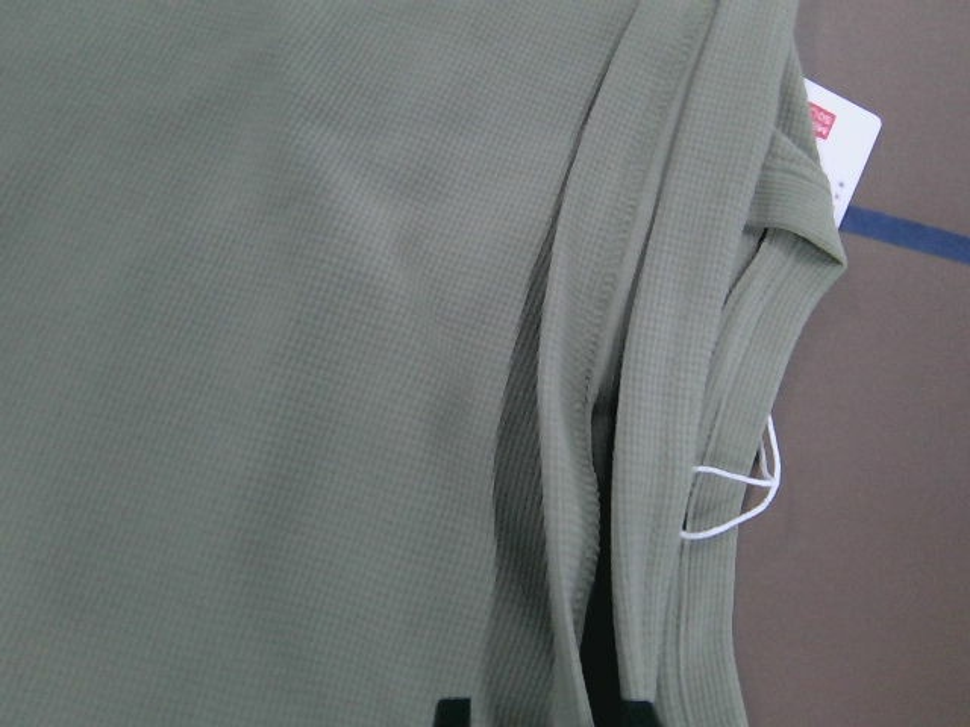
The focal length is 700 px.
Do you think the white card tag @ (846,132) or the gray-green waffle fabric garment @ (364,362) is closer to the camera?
The gray-green waffle fabric garment.
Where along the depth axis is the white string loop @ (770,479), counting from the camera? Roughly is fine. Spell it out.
Two hundred eleven millimetres.
